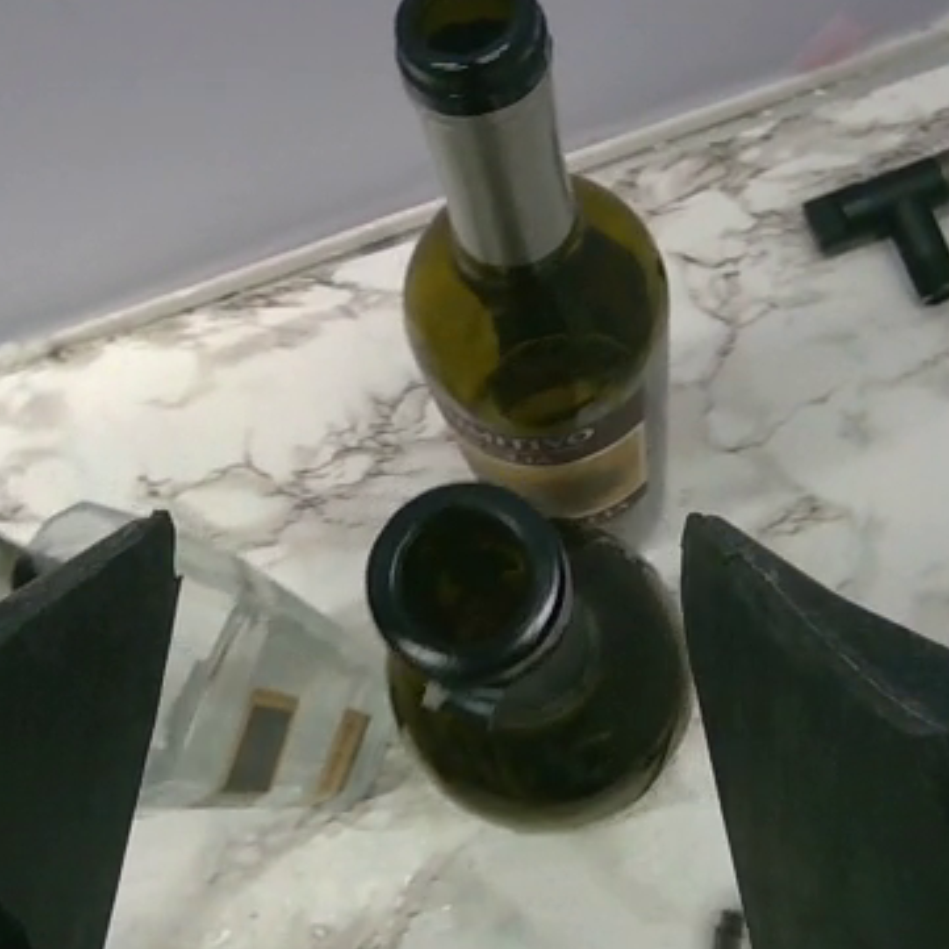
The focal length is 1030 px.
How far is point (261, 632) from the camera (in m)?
0.27
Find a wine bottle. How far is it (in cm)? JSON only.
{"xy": [537, 282], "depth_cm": 24.7}
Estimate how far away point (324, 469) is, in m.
0.48
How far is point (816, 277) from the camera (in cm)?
47.0
